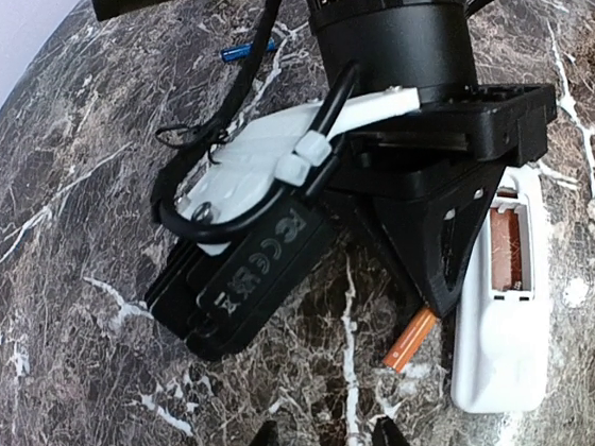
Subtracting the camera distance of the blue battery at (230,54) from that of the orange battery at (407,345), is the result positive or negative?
negative
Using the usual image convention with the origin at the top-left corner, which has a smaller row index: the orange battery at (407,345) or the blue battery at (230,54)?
the blue battery
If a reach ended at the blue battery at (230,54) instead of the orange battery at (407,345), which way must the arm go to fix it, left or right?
right
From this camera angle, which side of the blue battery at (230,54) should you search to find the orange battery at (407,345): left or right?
right
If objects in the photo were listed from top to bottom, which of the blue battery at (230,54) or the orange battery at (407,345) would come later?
the orange battery
